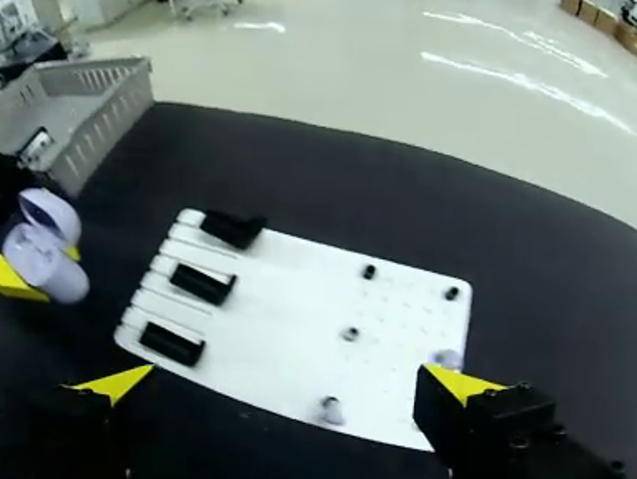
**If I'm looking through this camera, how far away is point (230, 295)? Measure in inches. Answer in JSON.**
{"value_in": 11.8}

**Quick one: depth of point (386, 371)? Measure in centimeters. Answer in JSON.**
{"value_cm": 26.8}

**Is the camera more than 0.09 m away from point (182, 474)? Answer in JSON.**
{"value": true}

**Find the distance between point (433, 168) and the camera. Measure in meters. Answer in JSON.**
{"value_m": 0.399}

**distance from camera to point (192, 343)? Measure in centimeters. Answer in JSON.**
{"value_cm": 25.8}

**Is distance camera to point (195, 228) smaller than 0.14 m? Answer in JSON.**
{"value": false}

